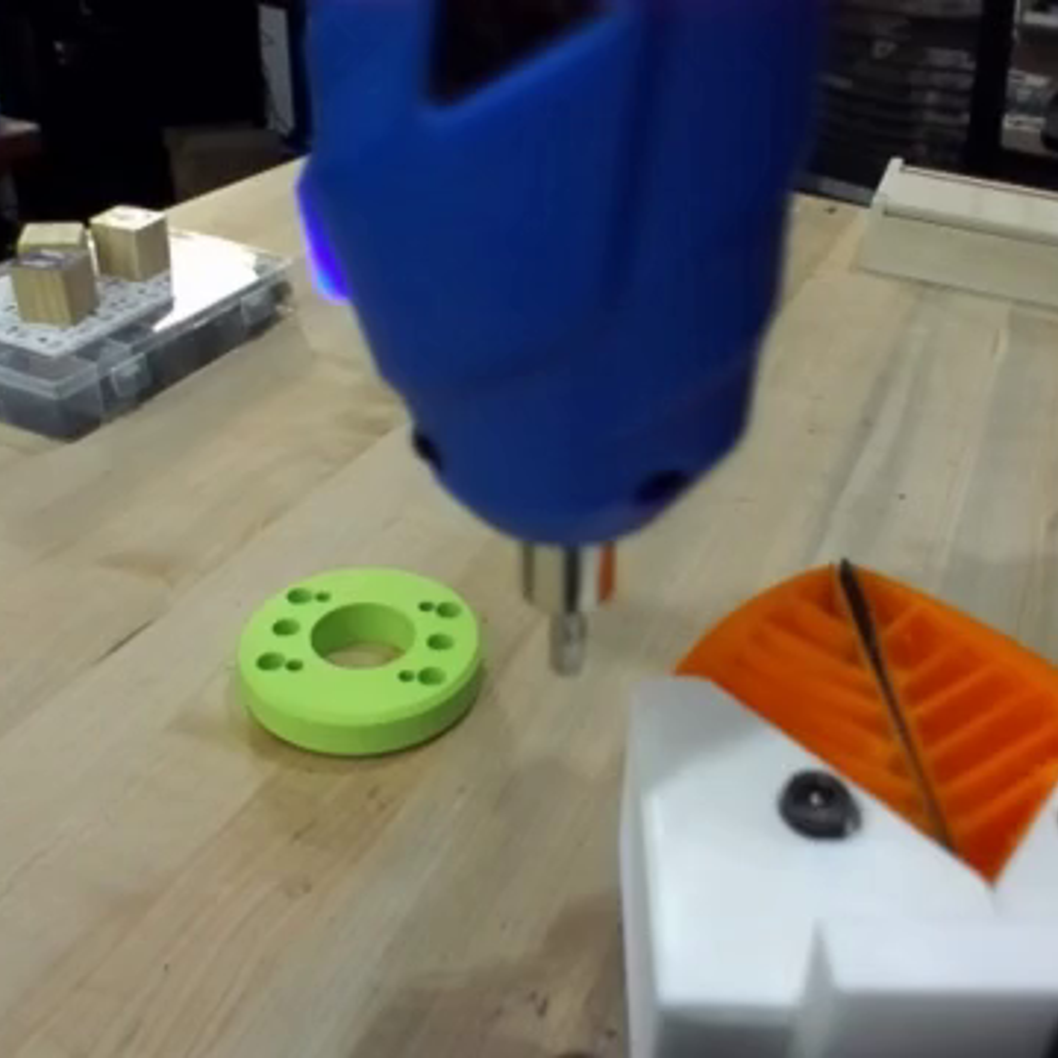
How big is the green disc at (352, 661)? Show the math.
Real span: about 8.3 cm
Edge pixels: (239, 661), (480, 661)
Span in pixels = 480 - 239 = 241 px
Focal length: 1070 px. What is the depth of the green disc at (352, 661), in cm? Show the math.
Distance = focal length * real span / span in pixels = 1070 * 8.3 / 241 = 36.9 cm
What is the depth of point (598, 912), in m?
0.32
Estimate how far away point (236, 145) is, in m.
1.95
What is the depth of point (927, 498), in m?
0.54
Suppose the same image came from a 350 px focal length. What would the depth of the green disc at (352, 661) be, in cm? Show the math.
Distance = focal length * real span / span in pixels = 350 * 8.3 / 241 = 12.1 cm
